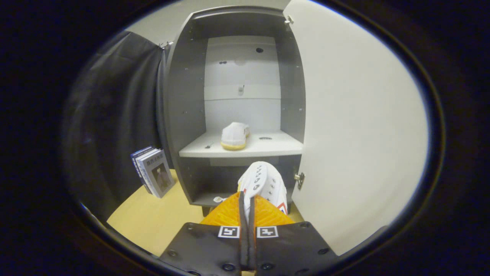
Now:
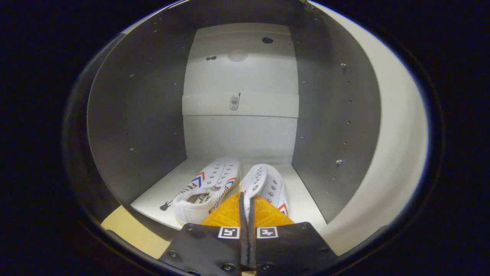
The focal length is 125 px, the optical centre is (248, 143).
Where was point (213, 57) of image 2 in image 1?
[224, 62]
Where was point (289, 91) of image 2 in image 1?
[274, 83]
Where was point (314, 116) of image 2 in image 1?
[289, 94]
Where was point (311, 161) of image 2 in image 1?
[290, 119]
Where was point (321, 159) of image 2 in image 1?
[295, 114]
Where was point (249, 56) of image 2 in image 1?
[248, 62]
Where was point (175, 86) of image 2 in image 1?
[200, 80]
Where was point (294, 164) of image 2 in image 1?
[282, 128]
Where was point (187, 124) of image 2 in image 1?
[207, 106]
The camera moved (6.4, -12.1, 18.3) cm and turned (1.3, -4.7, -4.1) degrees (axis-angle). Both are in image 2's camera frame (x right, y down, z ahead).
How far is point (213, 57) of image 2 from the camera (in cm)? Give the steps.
Same point in image 1: (224, 62)
Lens distortion: too large to triangulate
Depth by eye ≈ 29.2 cm
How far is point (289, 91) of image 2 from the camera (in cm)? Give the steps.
Same point in image 1: (274, 83)
Lens distortion: too large to triangulate
Depth by eye ≈ 31.6 cm
